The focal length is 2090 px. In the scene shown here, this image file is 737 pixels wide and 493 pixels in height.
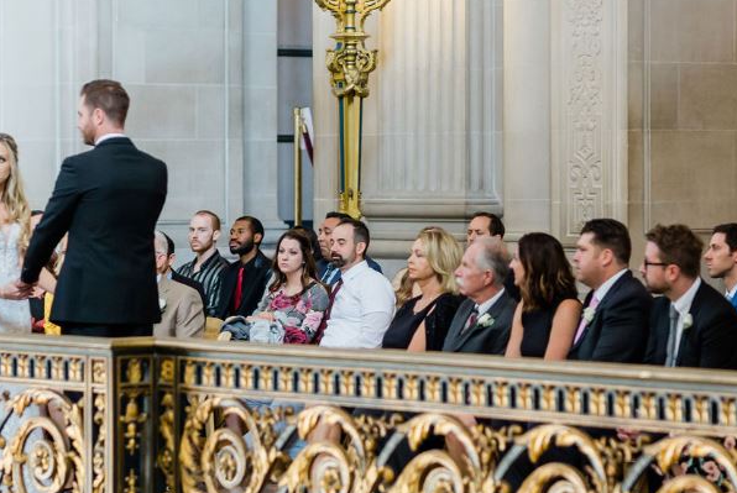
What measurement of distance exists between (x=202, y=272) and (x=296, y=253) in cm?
190

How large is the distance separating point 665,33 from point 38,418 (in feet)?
24.1

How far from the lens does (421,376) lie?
6.67m

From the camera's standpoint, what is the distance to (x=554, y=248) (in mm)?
8005

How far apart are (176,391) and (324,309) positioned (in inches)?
175

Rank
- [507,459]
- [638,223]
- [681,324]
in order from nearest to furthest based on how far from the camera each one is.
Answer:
1. [507,459]
2. [681,324]
3. [638,223]

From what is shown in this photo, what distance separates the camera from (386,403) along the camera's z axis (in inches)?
266

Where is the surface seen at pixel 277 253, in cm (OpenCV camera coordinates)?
(-52, 4, 1191)

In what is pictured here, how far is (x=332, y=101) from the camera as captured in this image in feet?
50.5

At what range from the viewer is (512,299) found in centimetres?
868

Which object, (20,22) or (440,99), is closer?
(440,99)

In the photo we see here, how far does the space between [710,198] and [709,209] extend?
8cm

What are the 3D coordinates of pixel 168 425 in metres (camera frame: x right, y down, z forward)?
(-0.70, 0.63, 7.36)

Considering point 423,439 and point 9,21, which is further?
point 9,21

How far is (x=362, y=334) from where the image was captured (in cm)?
1065

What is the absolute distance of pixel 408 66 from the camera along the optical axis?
14.9 meters

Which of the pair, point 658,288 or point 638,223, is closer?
point 658,288

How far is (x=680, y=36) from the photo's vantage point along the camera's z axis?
13.8 meters

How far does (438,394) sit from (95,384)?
4.43 ft

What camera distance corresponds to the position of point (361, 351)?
6.88m

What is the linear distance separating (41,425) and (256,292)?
5.97 m

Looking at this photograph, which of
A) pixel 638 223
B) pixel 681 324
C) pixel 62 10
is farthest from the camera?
pixel 62 10

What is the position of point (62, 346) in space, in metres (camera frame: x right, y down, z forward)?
(-1.08, 0.35, 7.39)
